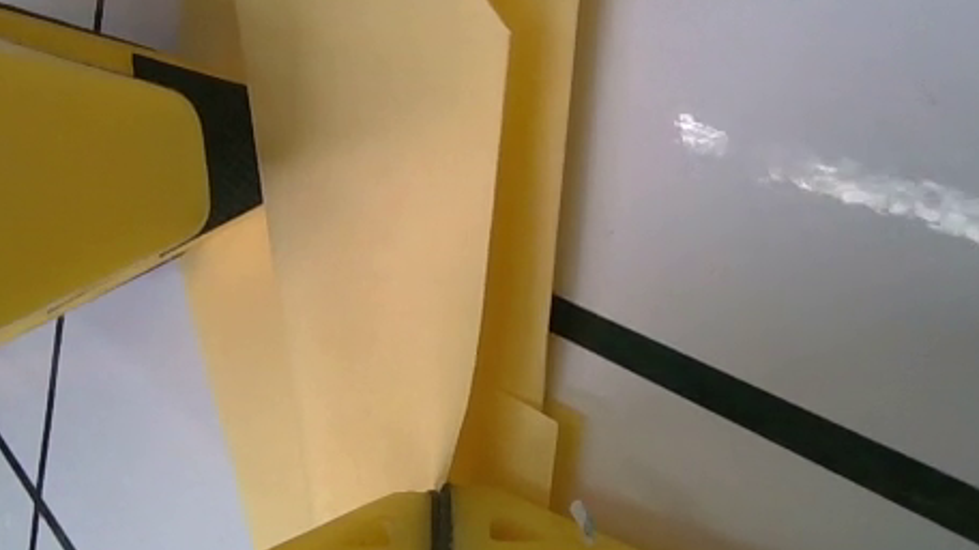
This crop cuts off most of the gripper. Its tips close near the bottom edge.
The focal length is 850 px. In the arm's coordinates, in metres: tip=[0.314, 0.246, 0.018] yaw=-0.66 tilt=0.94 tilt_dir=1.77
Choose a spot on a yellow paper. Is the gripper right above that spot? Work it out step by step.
Yellow paper: pixel (370, 33)
Where the gripper would land: (488, 526)
Gap right in the image ≈ -0.009 m
Gap up in the image ≈ 0.059 m
Image right, in the arm's axes = (cos(yaw), sin(yaw)) = (cos(-0.66), sin(-0.66)) = (0.790, -0.613)
Image up, in the arm's axes = (-sin(yaw), cos(yaw)) = (0.613, 0.790)
Move = gap right × image right + gap up × image up = -0.009 × (0.790, -0.613) + 0.059 × (0.613, 0.790) = (0.029, 0.052) m
Target = tip + move = (0.314, 0.246) + (0.029, 0.052) = (0.343, 0.298) m
Distance to move = √(0.029² + 0.052²) = 0.060 m
Lined up (within 0.02 m)? 0.060 ≥ 0.02, so no
